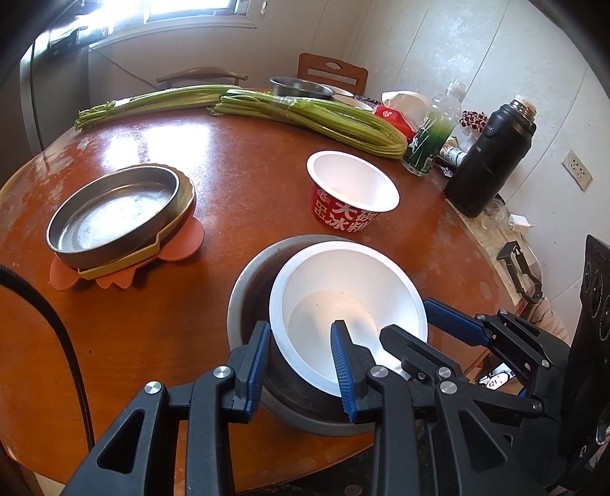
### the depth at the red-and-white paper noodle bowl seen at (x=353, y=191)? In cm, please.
I'd say 29.3 cm.

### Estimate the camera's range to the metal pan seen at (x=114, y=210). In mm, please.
Roughly 168 mm from the viewpoint.

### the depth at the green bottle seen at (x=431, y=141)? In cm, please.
35.9 cm from the camera.

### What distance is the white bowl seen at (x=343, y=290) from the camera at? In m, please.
Around 0.174 m.

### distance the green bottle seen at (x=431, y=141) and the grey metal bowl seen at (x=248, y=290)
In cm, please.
approx 44.0 cm

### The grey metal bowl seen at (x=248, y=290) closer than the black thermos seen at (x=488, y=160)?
yes

